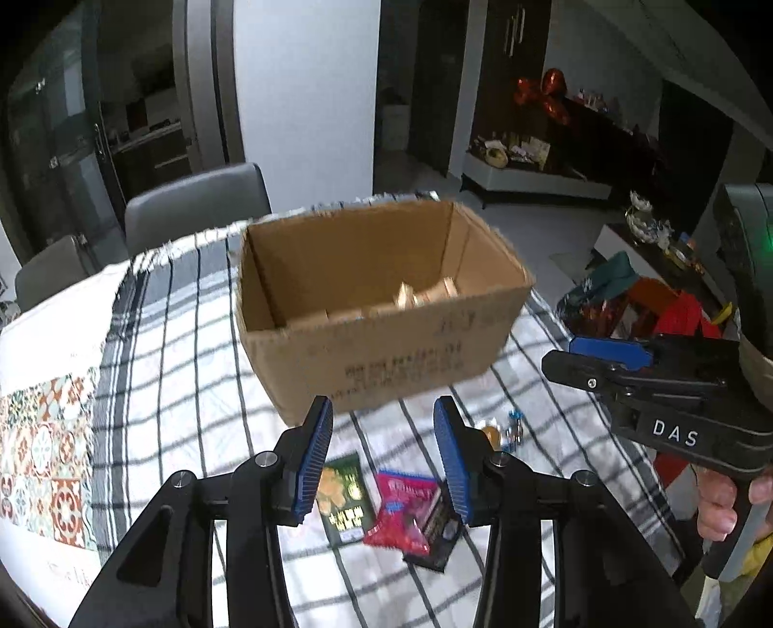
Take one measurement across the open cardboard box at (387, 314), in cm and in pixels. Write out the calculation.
Physical span ≈ 20.2 cm
Endpoints: (362, 204), (406, 397)
Apparent span = √((406 − 362)² + (397 − 204)²) = 198 px
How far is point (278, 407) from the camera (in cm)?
24.5
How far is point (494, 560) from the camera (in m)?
0.047
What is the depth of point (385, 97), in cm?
266.9
